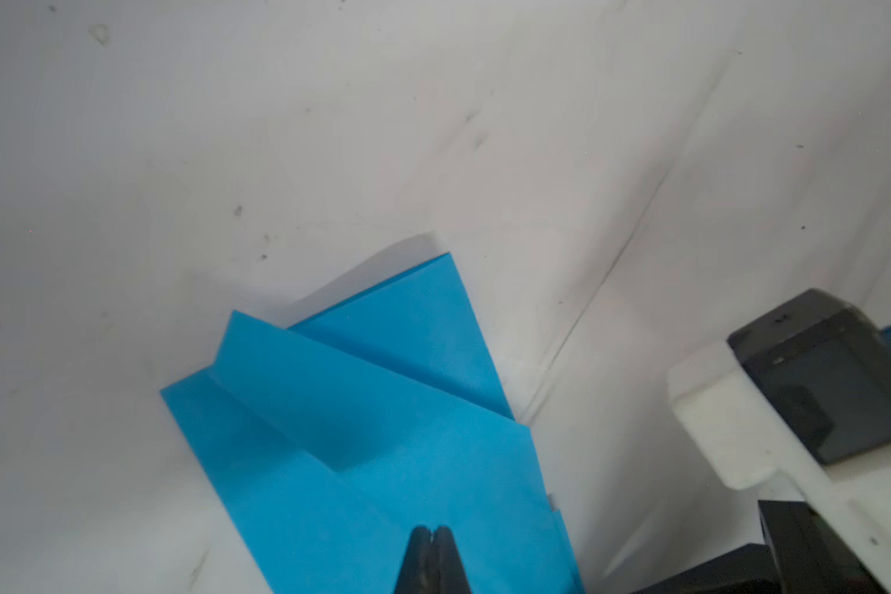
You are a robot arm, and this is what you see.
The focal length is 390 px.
How far across, left or right, is the paper at [361, 449] from the jaws?
[a] 2 centimetres to the right [b] 2 centimetres to the left
b
How far forward, along the gripper's axis, is the paper at [361, 449] from the tips of the jaws?
[a] 2 centimetres [b] 4 centimetres
b
